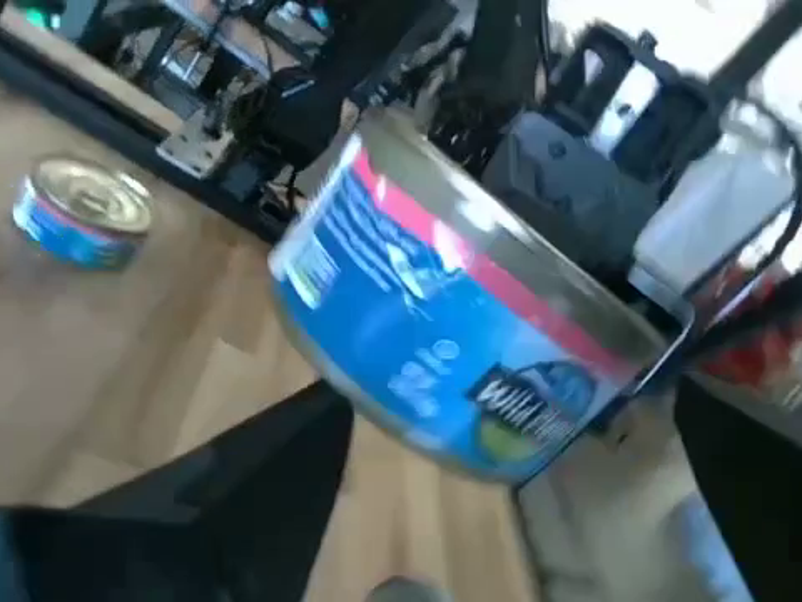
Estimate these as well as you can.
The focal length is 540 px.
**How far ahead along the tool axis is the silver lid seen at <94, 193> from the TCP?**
30.3 centimeters

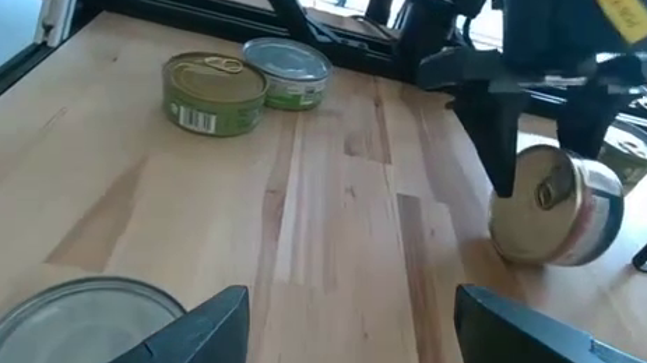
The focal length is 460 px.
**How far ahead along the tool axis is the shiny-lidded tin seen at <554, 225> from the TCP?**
18.3 centimeters

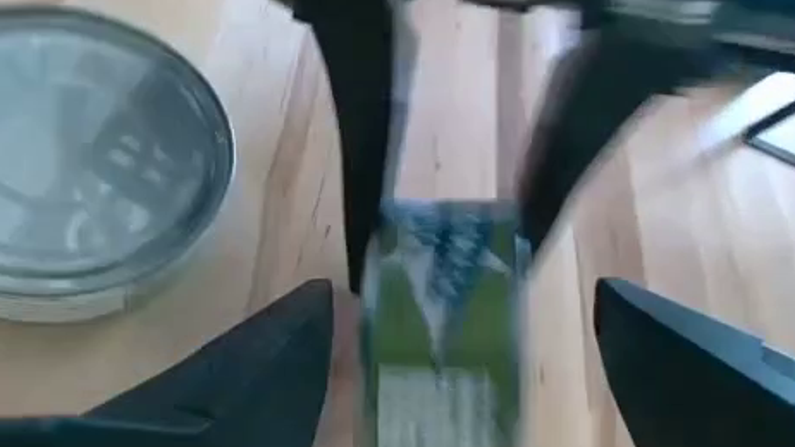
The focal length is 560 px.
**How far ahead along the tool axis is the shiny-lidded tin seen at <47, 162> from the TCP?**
3.9 centimeters

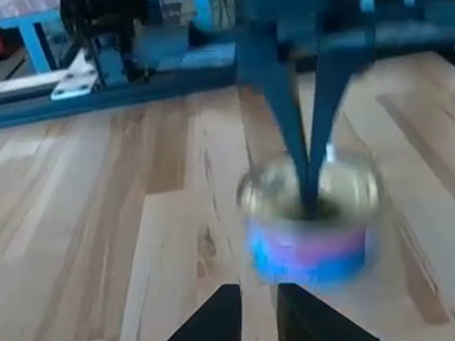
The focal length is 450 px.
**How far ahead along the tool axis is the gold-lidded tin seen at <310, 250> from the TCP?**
13.4 centimeters

